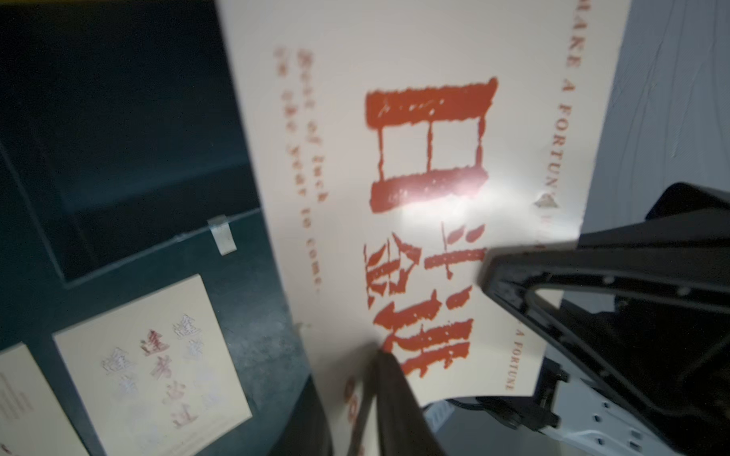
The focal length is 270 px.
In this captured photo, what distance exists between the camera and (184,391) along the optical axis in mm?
238

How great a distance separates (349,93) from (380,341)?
0.076 metres

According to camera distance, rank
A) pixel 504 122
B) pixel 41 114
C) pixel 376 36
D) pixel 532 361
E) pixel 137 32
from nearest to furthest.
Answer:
pixel 376 36, pixel 504 122, pixel 532 361, pixel 41 114, pixel 137 32

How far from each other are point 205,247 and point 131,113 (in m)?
0.119

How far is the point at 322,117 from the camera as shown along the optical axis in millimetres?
61

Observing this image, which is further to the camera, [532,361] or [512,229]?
[532,361]

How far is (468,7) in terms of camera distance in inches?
2.57

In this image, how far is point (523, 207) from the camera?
9.5cm

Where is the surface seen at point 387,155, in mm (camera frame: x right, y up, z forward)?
(6, 19, 73)

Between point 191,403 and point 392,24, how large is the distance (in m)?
0.309

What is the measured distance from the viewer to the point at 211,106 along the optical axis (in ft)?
0.808

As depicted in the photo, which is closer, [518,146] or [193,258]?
[518,146]

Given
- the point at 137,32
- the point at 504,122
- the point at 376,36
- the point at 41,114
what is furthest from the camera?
the point at 137,32

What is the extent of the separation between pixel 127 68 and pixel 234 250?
0.166 m

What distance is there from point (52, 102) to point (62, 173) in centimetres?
4.9

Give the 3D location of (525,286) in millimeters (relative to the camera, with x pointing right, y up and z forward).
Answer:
(61, -21, 106)

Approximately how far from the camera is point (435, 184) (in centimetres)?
8.4

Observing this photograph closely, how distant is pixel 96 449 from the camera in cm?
20.6

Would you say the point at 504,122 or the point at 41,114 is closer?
the point at 504,122

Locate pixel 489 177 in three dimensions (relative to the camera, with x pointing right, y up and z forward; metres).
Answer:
(0.040, 0.016, 0.088)

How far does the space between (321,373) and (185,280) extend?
0.216 metres

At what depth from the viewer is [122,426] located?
0.703 ft

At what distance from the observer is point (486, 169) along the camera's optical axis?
0.086m
